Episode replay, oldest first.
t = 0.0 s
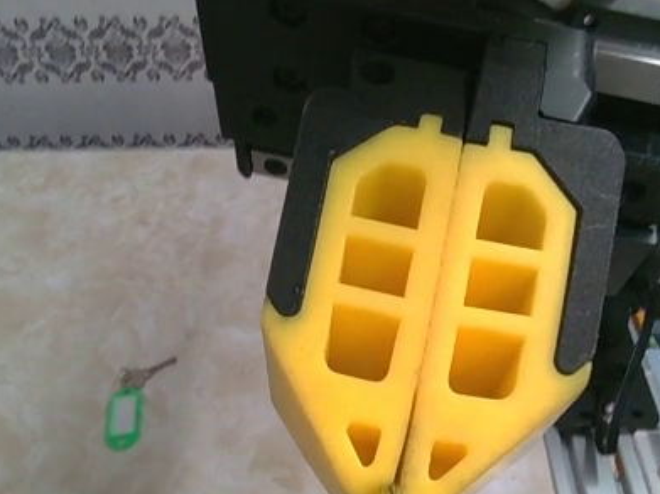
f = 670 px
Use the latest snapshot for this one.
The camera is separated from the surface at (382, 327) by 4.1 inches.
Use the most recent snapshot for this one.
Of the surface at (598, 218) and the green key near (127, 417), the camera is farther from the green key near (127, 417).
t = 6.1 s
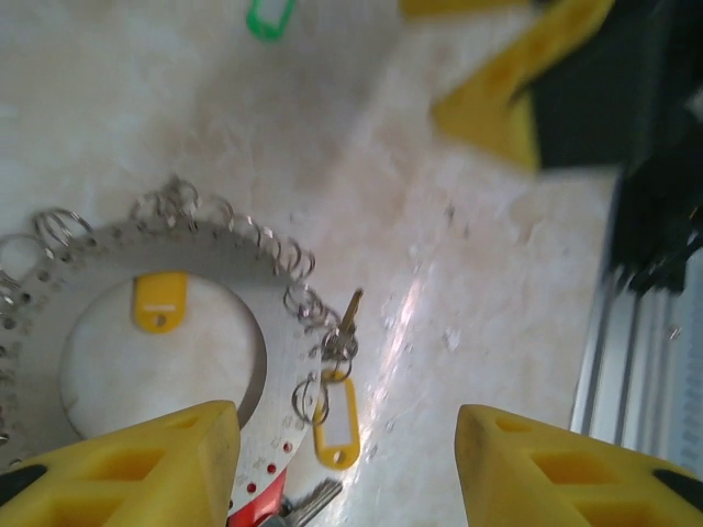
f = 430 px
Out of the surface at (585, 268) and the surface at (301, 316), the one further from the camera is the surface at (585, 268).
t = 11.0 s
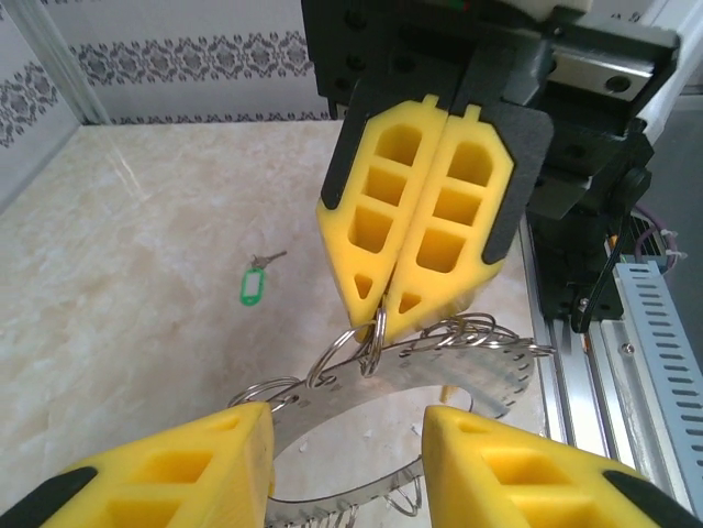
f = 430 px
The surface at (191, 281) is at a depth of 19.4 inches.
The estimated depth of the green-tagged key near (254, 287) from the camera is 18.7 inches.
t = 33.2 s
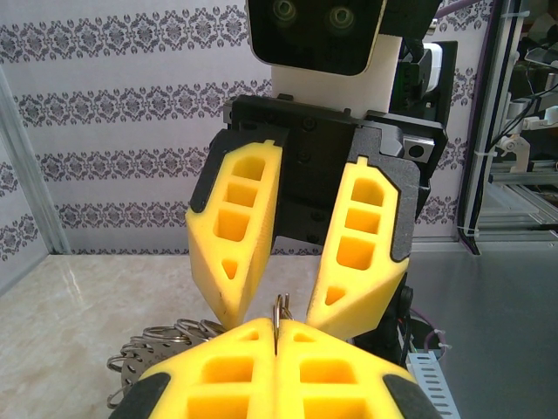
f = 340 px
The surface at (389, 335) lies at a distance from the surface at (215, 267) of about 18.5 inches.
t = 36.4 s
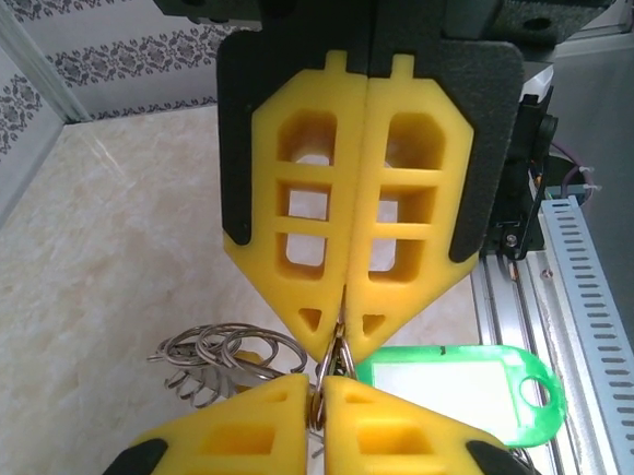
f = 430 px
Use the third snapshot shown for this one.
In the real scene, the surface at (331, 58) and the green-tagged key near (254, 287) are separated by 14.2 inches, point to point.
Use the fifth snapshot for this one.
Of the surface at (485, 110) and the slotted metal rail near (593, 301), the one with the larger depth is the slotted metal rail near (593, 301).
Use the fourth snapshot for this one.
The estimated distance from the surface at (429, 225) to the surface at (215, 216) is 30.5 inches.
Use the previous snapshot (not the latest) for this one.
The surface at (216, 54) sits 26.7 inches from the camera.
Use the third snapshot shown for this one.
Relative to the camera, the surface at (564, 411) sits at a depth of 13.9 inches.
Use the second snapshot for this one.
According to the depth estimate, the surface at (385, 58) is 11.4 inches from the camera.
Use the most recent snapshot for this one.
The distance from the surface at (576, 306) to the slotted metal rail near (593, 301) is 0.6 inches.
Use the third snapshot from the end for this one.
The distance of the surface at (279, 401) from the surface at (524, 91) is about 4.0 inches.
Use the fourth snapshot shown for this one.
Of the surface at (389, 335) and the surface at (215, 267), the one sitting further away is the surface at (389, 335).
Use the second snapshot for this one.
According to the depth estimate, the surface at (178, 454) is 2.7 inches from the camera.
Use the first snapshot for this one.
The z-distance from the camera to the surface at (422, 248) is 4.1 inches.
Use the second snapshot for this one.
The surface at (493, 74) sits 5.2 inches from the camera.
